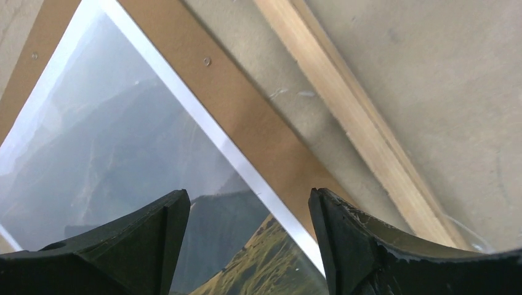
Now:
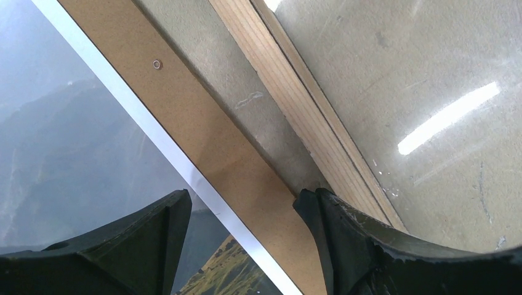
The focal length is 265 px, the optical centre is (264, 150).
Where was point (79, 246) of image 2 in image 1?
on the gripper
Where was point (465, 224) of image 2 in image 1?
[484, 209]
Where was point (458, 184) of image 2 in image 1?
[474, 168]
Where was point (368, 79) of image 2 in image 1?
[382, 72]
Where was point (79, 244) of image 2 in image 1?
on the gripper
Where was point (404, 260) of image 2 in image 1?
on the gripper
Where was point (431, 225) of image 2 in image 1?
[449, 209]
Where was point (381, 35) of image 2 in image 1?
[393, 32]
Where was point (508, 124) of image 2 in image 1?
out of view
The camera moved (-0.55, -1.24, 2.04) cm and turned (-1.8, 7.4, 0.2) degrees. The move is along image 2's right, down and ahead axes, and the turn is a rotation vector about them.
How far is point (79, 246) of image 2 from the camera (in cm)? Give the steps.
Same point in image 1: it moves with the camera, so can't triangulate
Depth ≈ 7.0 cm
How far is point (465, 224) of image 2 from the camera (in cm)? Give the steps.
Same point in image 1: (484, 209)
Lens distortion: small
With the camera's turn undone = (484, 209) rotated by (1.8, -7.4, -0.2) degrees = (431, 195)
Disparity in x = 431 - 465 = -34 px
Pixels from centre = 431 - 264 = 167 px
Depth = (focal length · move right - pixels from centre · move ahead) / disparity = (265 · (-0.55) - 167 · 2.04) / (-34) = (-145.75 - 340.68) / (-34) = -486.43 / (-34) = 14.3 cm
